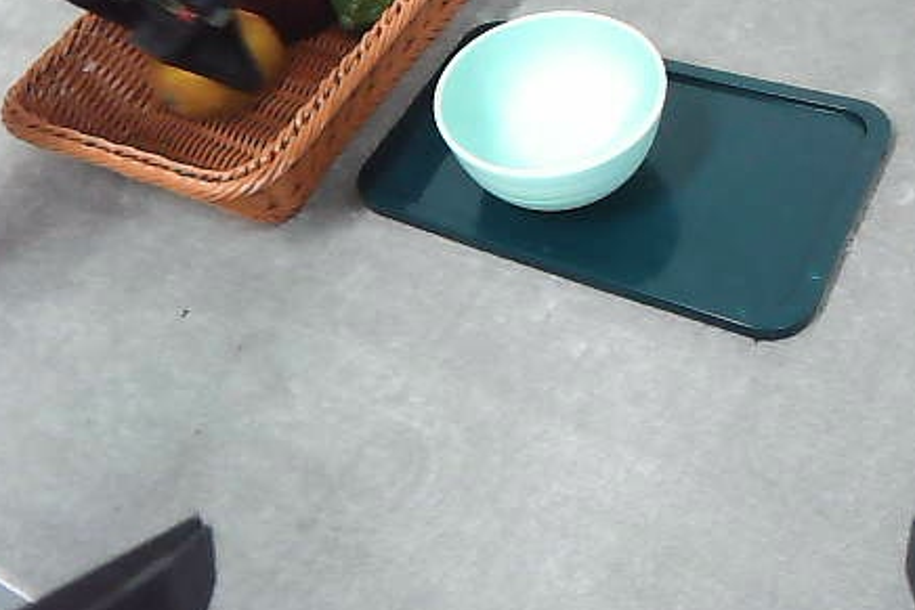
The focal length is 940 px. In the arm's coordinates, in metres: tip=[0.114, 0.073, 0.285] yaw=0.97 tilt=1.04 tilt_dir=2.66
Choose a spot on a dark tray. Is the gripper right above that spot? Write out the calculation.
Dark tray: at (764, 206)
Going straight down, the gripper lands: below the picture
Error right in the picture ~ 0.058 m
Error up in the picture ~ 0.297 m
Picture right, in the arm's axes = (cos(yaw), sin(yaw)) = (cos(0.97), sin(0.97)) = (0.565, 0.825)
Picture up, in the arm's axes = (-sin(yaw), cos(yaw)) = (-0.825, 0.565)
Move = error right * picture right + error up * picture up = 0.058 * (0.565, 0.825) + 0.297 * (-0.825, 0.565) = (-0.212, 0.216) m
New position = tip + move = (0.114, 0.073) + (-0.212, 0.216) = (-0.098, 0.289) m
Length of the move = sqrt((-0.212)**2 + 0.216**2) = 0.303 m
Lined up (within 0.02 m)? 0.303 >= 0.02, so no
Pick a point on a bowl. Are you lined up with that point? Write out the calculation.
Bowl: at (548, 105)
Going straight down, the gripper lands: below the picture
Error right in the picture ~ -0.052 m
Error up in the picture ~ 0.364 m
Picture right, in the arm's axes = (cos(yaw), sin(yaw)) = (cos(0.97), sin(0.97)) = (0.565, 0.825)
Picture up, in the arm's axes = (-sin(yaw), cos(yaw)) = (-0.825, 0.565)
Move = error right * picture right + error up * picture up = -0.052 * (0.565, 0.825) + 0.364 * (-0.825, 0.565) = (-0.330, 0.163) m
New position = tip + move = (0.114, 0.073) + (-0.330, 0.163) = (-0.216, 0.236) m
Length of the move = sqrt((-0.330)**2 + 0.163**2) = 0.368 m
Lined up (within 0.02 m)? 0.368 >= 0.02, so no
